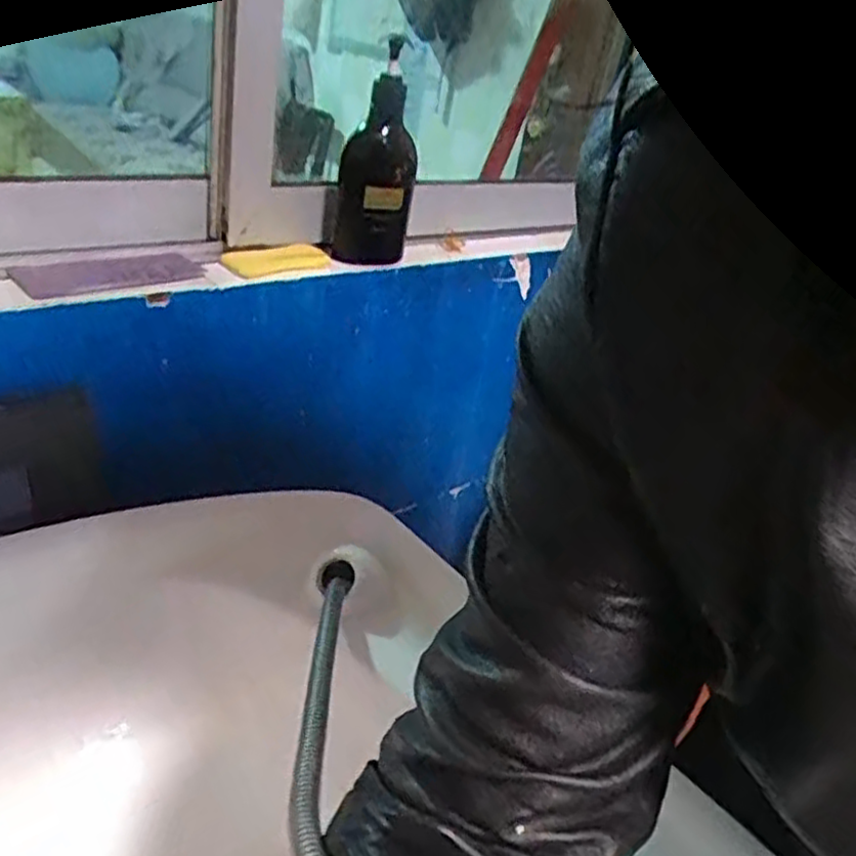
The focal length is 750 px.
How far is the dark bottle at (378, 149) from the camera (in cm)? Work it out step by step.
Opposite edges: (393, 34), (367, 264)
True size: about 21.2 cm
Apparent size = sqrt((393 - 367)^2 + (264 - 34)^2) = 231 px
Distance = focal length * true size / apparent size = 750 * 21.2 / 231 = 68.8 cm
